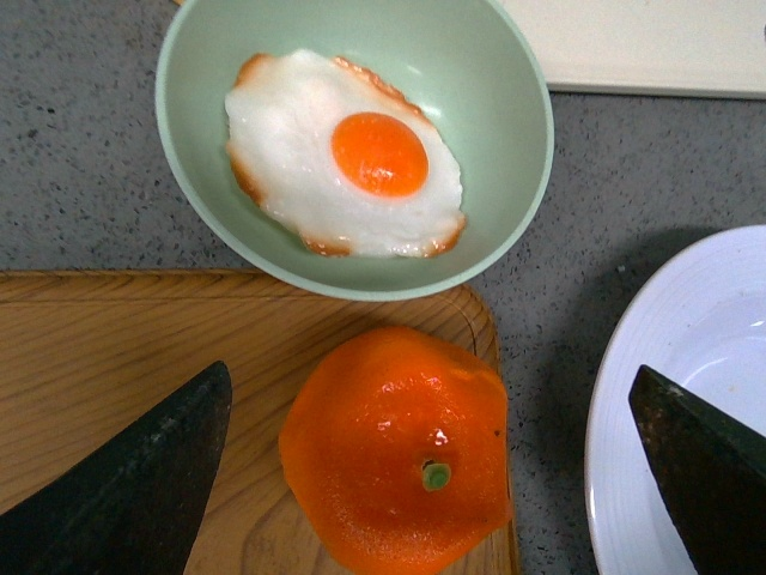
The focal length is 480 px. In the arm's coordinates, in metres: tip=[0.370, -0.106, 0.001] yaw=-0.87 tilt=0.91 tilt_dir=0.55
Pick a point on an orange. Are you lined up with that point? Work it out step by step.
Orange: at (402, 451)
Spot straight below the gripper: (396, 402)
Error right in the image ≈ 0.002 m
Error up in the image ≈ -0.013 m
Image right, in the arm's axes = (cos(yaw), sin(yaw)) = (cos(-0.87), sin(-0.87)) = (0.645, -0.764)
Image up, in the arm's axes = (-sin(yaw), cos(yaw)) = (0.764, 0.645)
Move = error right × image right + error up × image up = 0.002 × (0.645, -0.764) + (-0.013) × (0.764, 0.645) = (-0.009, -0.010) m
Target = tip + move = (0.370, -0.106) + (-0.009, -0.010) = (0.361, -0.116) m
Distance to move = √((-0.009)² + (-0.010)²) = 0.013 m
Lined up (within 0.02 m)? 0.013 < 0.02, so yes
